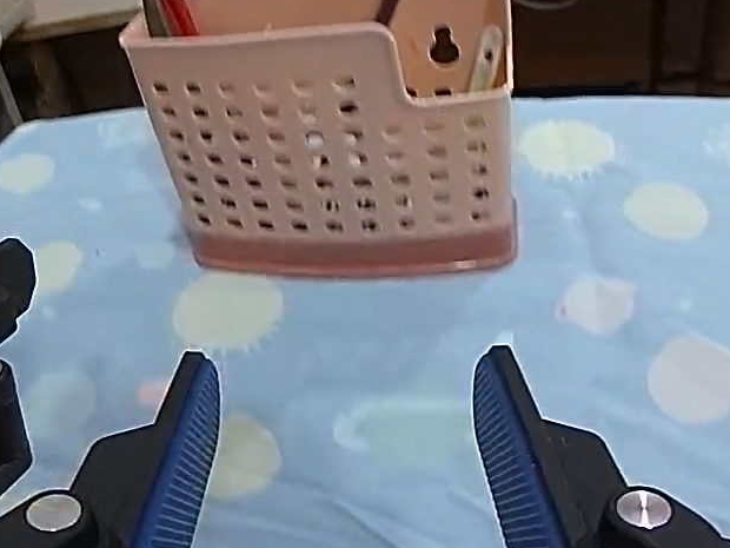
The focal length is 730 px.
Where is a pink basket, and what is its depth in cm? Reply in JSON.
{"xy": [305, 158], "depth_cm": 36.3}
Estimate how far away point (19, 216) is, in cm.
49.5
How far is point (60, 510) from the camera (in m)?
0.073
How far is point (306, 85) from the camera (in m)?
0.338
